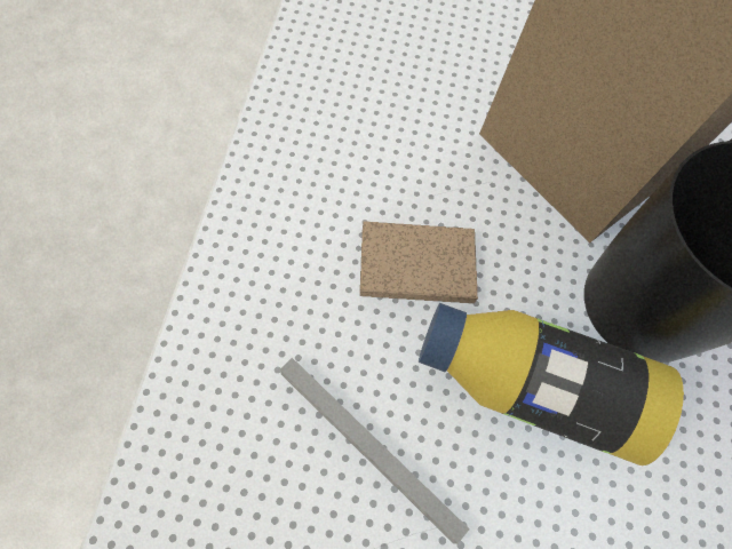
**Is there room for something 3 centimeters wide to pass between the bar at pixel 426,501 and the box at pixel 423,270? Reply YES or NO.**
YES.

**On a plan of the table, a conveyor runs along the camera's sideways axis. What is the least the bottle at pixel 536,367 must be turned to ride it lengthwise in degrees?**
20

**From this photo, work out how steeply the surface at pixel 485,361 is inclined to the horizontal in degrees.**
40

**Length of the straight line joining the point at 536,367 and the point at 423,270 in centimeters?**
8

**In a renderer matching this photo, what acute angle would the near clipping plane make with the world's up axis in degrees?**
66

